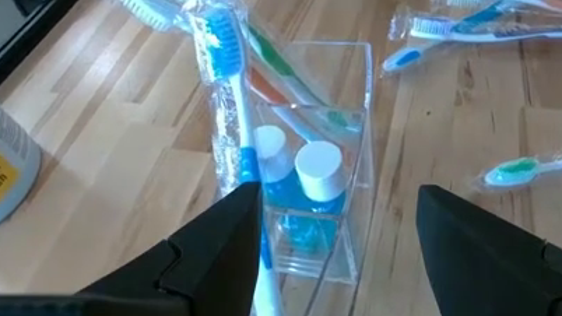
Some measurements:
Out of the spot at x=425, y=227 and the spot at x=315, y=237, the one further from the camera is the spot at x=315, y=237.
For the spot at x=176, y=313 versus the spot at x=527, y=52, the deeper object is the spot at x=527, y=52.
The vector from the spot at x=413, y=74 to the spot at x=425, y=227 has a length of 283 millimeters.
